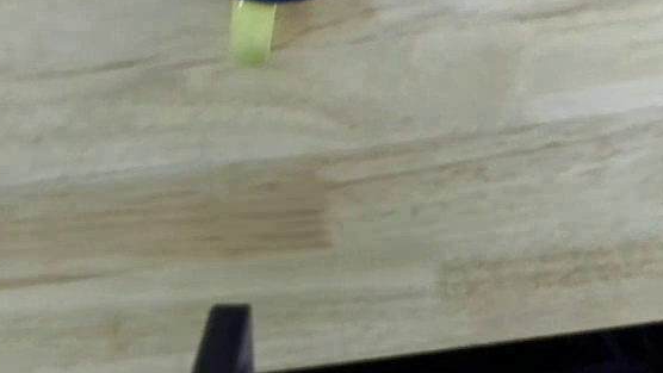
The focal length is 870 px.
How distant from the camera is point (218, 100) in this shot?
16.64 inches

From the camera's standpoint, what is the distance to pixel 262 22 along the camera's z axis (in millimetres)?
339

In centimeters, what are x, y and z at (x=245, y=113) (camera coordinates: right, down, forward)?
(-4.2, -3.5, 42.6)

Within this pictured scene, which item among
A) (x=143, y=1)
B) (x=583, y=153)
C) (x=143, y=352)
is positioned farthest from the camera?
(x=143, y=352)

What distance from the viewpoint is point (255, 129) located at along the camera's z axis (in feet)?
1.41

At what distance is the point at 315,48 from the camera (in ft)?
1.36

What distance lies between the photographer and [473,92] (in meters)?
0.43

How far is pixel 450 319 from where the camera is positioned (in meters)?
0.47

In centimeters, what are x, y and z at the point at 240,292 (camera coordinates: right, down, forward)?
(-4.8, 5.6, 46.0)

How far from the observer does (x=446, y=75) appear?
1.387 feet

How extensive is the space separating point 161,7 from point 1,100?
3.53 inches

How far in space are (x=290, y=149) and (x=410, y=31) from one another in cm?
8.1

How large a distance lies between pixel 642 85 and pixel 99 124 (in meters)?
0.26

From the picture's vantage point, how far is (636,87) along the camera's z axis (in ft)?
1.41

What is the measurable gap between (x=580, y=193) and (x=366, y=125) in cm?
11.6

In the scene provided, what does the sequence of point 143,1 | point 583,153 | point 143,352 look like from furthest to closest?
point 143,352
point 583,153
point 143,1

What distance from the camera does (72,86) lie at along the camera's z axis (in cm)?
41.7

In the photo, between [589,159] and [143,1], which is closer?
[143,1]

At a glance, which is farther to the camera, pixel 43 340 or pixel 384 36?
pixel 43 340

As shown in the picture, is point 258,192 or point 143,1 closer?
point 143,1

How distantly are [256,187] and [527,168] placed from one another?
0.14 meters

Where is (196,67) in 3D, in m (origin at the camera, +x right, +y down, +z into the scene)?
(-0.064, -0.056, 0.417)

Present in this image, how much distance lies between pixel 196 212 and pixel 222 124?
4.9 centimetres
